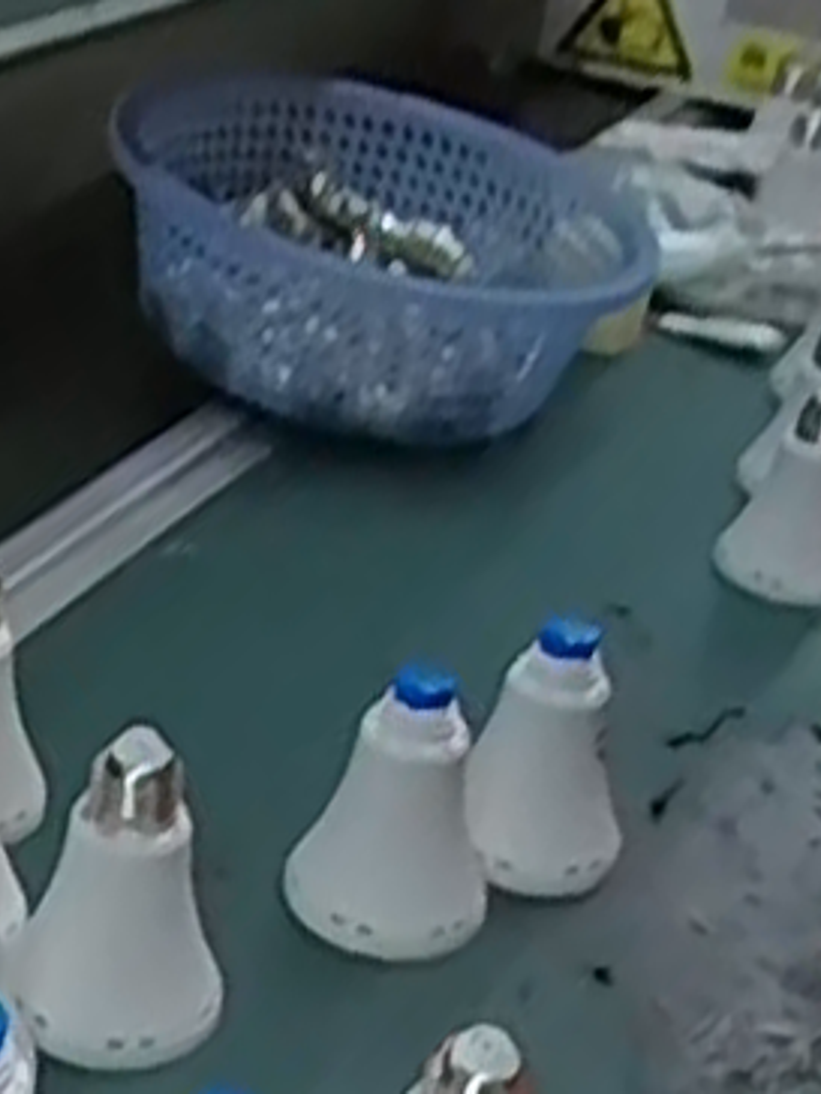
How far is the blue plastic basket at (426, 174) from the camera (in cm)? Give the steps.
Endpoints: (106, 139), (656, 278)
True size ≈ 29.5 cm
Size in pixels = √((656 − 106)² + (278 − 139)²) = 567 px
Focal length ≈ 2060 px
Distance from the camera = focal length × true size / size in pixels = 2060 × 29.5 / 567 = 107.2 cm
